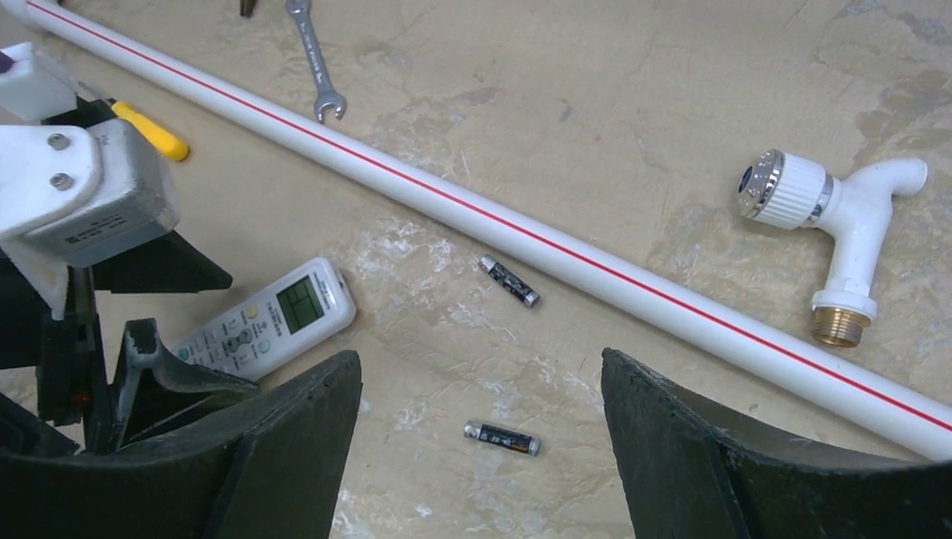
Please indicate whether the silver wrench seen at (x=328, y=101) is to the right or left of the gripper jaws in the image.
Left.
Toward the white PVC pipe seen at (x=880, y=404), does the remote seen at (x=302, y=309) need to move up or down in the image?
Down.
Can you tell whether the white PVC pipe seen at (x=880, y=404) is farther from the camera or closer to it than the silver wrench seen at (x=328, y=101)?
Closer.
